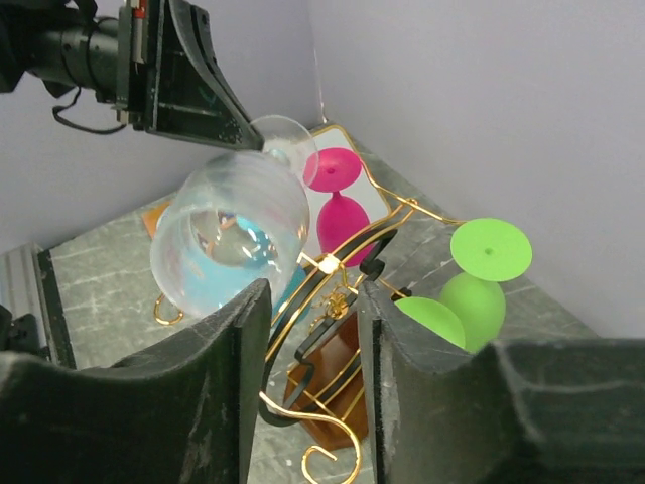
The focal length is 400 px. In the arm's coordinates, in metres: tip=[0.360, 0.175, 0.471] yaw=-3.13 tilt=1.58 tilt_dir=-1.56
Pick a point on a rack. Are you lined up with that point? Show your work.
Rack: at (334, 292)
Where the gripper would land if lowered straight down: below the picture
Gap right in the picture ≈ -0.009 m
Gap up in the picture ≈ 0.136 m
Picture right, in the arm's axes = (cos(yaw), sin(yaw)) = (cos(-3.13), sin(-3.13)) = (-1.000, -0.012)
Picture up, in the arm's axes = (-sin(yaw), cos(yaw)) = (0.012, -1.000)
Move = gap right × picture right + gap up × picture up = -0.009 × (-1.000, -0.012) + 0.136 × (0.012, -1.000) = (0.011, -0.136) m
Target = tip + move = (0.360, 0.175) + (0.011, -0.136) = (0.371, 0.039) m
Length of the move = √(0.011² + (-0.136)²) = 0.136 m
Lined up (within 0.02 m)? 0.136 ≥ 0.02, so no
